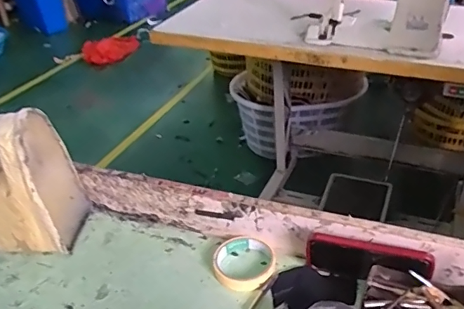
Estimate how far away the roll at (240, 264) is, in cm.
63.8
